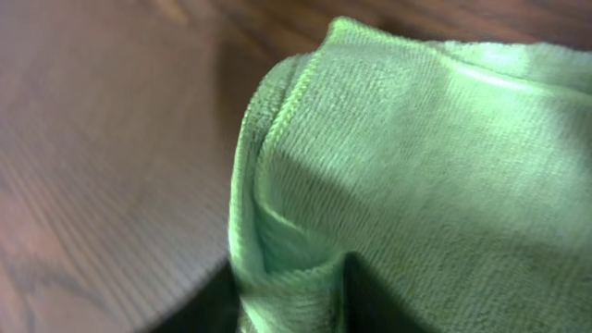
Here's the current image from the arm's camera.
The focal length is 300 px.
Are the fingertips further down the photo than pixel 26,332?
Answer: no
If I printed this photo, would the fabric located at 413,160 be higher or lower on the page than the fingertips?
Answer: higher
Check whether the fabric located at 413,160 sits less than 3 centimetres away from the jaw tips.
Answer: no
